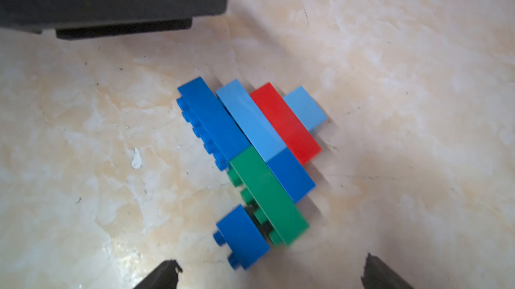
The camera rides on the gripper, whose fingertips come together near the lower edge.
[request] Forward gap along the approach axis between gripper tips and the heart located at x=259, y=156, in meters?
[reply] 0.066 meters
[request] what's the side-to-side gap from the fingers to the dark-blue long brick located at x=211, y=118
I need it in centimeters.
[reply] left by 4.2 centimeters
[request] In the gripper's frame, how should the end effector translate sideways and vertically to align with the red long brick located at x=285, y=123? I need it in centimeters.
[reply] right by 1.1 centimeters / up by 4.2 centimeters
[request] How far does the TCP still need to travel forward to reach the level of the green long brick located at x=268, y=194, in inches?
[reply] 1.9 inches
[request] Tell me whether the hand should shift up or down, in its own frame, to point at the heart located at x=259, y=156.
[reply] up
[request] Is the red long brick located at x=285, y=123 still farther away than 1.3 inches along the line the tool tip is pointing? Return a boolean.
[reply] true
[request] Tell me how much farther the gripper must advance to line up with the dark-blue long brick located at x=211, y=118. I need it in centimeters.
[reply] 8.1 centimeters
